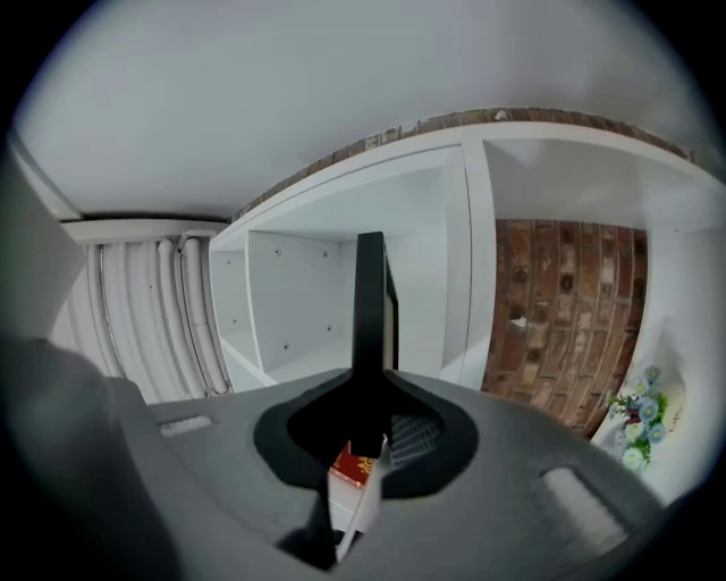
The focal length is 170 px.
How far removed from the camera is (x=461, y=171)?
3.84 inches

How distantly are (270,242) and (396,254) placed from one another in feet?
0.871

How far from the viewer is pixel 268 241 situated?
286 mm

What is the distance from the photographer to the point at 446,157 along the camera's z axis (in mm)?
100

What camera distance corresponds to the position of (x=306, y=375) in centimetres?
28.8

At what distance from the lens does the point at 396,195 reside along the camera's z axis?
0.162 m

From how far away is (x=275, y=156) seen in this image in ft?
1.607

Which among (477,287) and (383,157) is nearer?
(477,287)

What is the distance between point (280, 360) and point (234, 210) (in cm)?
116.9

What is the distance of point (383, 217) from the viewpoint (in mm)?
237

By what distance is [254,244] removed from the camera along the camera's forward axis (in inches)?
10.43

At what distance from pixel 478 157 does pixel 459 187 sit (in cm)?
2.7

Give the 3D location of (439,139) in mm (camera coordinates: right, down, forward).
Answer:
(55, -111, 99)

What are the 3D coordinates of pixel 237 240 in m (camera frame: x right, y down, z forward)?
(-0.283, -0.104, 0.319)

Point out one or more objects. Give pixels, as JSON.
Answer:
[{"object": "brick wall", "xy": [562, 306]}]

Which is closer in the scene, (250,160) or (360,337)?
(360,337)

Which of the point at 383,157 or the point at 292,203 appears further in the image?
the point at 292,203

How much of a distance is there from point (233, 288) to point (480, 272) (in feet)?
2.100
